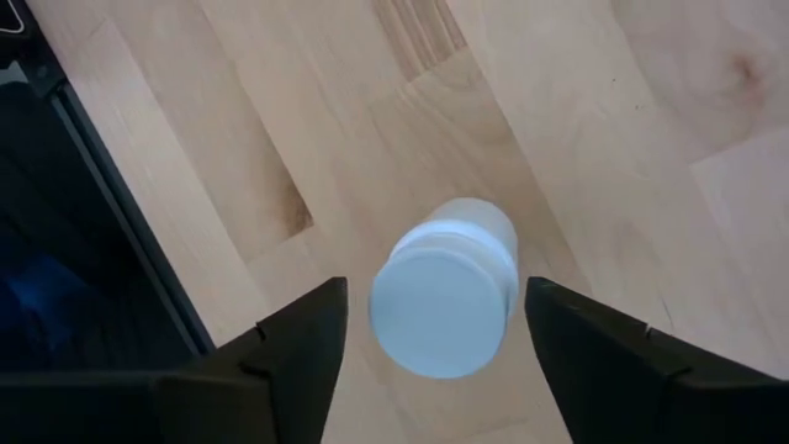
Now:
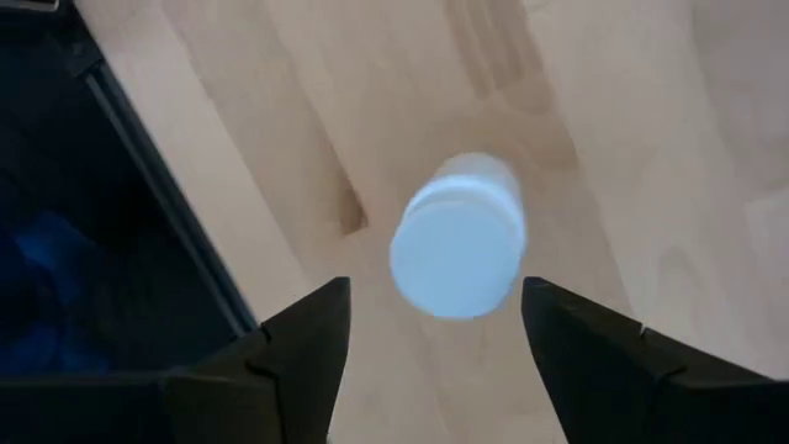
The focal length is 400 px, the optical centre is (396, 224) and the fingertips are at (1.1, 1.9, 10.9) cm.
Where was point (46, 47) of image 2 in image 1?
[15, 75]
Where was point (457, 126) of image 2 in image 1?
[391, 111]
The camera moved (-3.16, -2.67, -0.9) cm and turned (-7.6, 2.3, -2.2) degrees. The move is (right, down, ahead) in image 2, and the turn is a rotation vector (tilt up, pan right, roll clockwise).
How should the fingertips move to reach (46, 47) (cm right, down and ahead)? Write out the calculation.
Same point in image 1: (15, 75)
Lens distortion: small
With the camera's turn undone = (15, 75) rotated by (7.6, -2.3, 2.2) degrees = (-36, -14)
Shift in x = -36 - 46 = -82 px
Pixels from centre = -36 - 396 = -432 px
Depth = (focal length · move right - pixels from centre · move ahead) / shift = (400 · (-3.16) - (-432) · (-0.9)) / (-82) = (-1264 - 388.8) / (-82) = -1652.8 / (-82) = 20.2 cm
Right of the camera ≈ -17.9 cm
Down from the camera ≈ -9.0 cm
From the fingertips = (right, down, depth) - fingertips = (-17.9, -9.0, 20.2) - (1.1, 1.9, 10.9) = (-19.0, -10.9, 9.3) cm
Between the fingers? no
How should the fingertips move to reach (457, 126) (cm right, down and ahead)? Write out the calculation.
Same point in image 1: (391, 111)
Lens distortion: small
With the camera's turn undone = (391, 111) rotated by (7.6, -2.3, 2.2) degrees = (380, 51)
Shift in x = 380 - 457 = -77 px
Pixels from centre = 380 - 396 = -16 px
Depth = (focal length · move right - pixels from centre · move ahead) / shift = (400 · (-3.16) - (-16) · (-0.9)) / (-77) = (-1264 - 14.4) / (-77) = -1278.4 / (-77) = 16.6 cm
Right of the camera = (x - centre x) · depth / focal length = (457 - 396) · 16.6 / 400 = 2.5 cm
Down from the camera = (y - centre y) · depth / focal length = (126 - 224) · 16.6 / 400 = -4.1 cm
From the fingertips = (right, down, depth) - fingertips = (2.5, -4.1, 16.6) - (1.1, 1.9, 10.9) = (1.4, -6.0, 5.7) cm
Between the fingers? no
